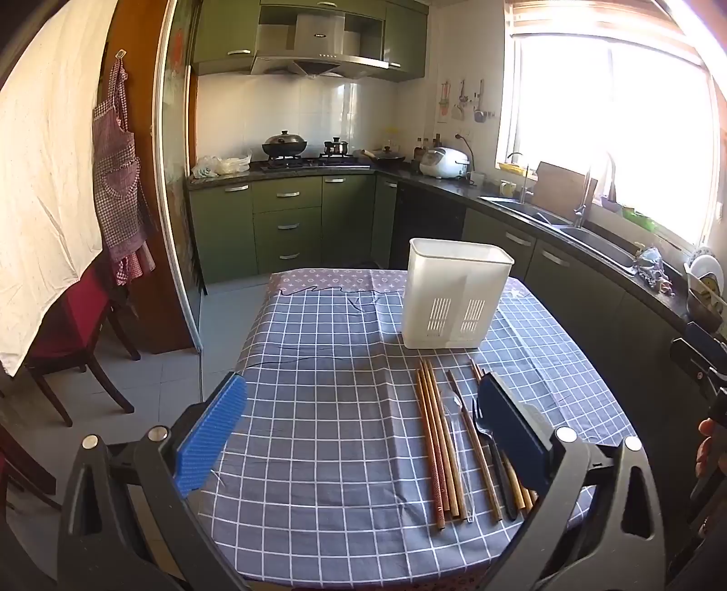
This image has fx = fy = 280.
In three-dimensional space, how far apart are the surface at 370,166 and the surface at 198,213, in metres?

1.232

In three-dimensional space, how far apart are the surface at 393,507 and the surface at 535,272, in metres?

1.002

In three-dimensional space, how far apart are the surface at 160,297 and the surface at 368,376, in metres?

1.233

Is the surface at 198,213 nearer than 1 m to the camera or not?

no

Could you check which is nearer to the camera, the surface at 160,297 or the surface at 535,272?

surface at 535,272

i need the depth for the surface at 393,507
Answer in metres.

0.217

